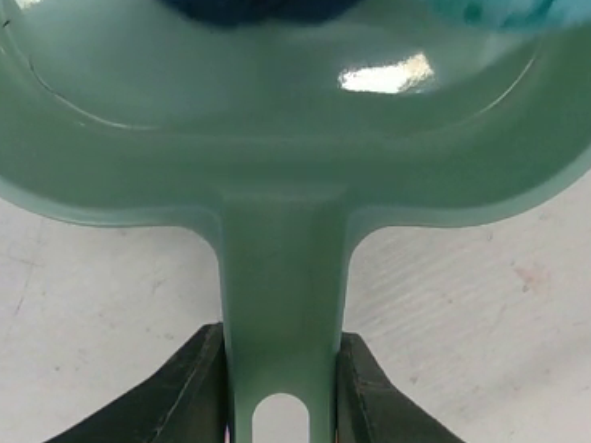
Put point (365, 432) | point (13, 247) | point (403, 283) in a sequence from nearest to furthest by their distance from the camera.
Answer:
point (365, 432), point (13, 247), point (403, 283)

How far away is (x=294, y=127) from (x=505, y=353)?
0.397 ft

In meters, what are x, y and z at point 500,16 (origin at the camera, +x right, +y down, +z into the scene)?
(0.034, -0.034, 0.107)

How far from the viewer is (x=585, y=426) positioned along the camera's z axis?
23.9 centimetres

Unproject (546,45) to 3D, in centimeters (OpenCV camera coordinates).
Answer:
(5.1, -3.5, 13.0)

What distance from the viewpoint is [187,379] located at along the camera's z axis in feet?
0.351

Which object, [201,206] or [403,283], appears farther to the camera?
[403,283]

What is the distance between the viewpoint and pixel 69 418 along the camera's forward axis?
204 millimetres

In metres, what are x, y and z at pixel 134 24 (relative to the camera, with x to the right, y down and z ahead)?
(-0.033, -0.041, 0.134)

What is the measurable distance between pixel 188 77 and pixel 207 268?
0.197 feet

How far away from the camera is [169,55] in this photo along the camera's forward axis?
0.136 metres

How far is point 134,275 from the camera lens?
0.578 ft

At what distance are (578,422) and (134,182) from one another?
200mm

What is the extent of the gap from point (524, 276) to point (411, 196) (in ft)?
0.289

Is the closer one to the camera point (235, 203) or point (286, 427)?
point (235, 203)

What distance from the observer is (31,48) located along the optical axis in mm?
135

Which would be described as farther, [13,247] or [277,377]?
[13,247]

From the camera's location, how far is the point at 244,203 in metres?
0.118

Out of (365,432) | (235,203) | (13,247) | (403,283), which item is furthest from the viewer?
(403,283)

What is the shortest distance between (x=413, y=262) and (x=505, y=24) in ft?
0.293

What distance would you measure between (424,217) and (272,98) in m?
0.043

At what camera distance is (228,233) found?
0.119 meters

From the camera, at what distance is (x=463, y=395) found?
0.723ft
